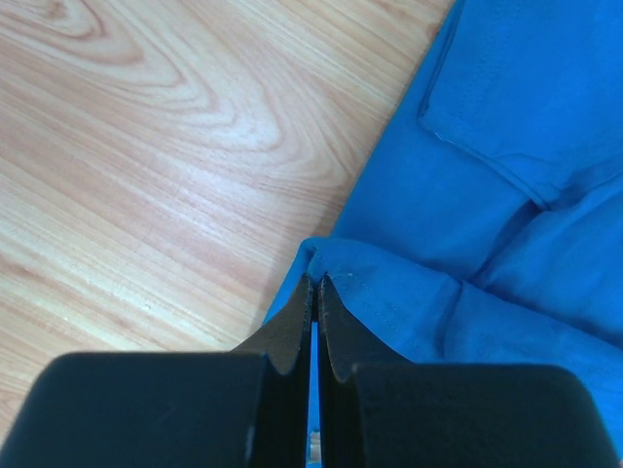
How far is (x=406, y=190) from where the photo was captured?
0.168 meters

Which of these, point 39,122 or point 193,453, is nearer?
point 193,453

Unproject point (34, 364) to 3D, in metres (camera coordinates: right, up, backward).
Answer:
(-0.157, -0.071, -0.208)

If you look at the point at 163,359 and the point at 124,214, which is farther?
the point at 124,214

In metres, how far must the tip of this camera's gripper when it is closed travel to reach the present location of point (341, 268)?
0.014

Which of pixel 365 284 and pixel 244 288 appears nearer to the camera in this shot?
pixel 365 284

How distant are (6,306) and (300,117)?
182mm

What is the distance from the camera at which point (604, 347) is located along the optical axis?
0.171 m

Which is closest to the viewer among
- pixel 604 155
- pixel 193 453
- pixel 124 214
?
pixel 193 453

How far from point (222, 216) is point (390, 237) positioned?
7.9 cm

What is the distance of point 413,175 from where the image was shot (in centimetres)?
16.6

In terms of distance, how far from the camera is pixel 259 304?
19.5 centimetres

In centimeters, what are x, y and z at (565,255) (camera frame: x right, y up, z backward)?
(11.0, -0.9, -16.7)

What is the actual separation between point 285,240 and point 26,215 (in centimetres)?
12.6

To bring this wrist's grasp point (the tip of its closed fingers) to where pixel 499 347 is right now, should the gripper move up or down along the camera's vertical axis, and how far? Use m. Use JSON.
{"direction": "down", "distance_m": 0.029}

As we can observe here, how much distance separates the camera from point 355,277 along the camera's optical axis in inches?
6.20

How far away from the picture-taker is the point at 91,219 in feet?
0.596

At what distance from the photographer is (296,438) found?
0.203 feet

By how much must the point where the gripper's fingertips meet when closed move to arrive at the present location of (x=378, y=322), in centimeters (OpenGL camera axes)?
(2.8, -1.8, -2.0)

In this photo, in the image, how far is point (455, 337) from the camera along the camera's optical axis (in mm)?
172

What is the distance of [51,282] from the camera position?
19.2 centimetres

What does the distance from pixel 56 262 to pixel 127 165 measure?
0.214ft

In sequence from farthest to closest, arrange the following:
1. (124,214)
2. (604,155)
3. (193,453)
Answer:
1. (124,214)
2. (604,155)
3. (193,453)

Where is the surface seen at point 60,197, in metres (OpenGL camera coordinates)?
(-0.122, 0.019, -0.178)

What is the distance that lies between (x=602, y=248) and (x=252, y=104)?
6.52 inches

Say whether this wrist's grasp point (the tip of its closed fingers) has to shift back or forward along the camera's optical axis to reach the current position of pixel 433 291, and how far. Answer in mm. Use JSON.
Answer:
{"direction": "forward", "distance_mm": 20}

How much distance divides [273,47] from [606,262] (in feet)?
0.568
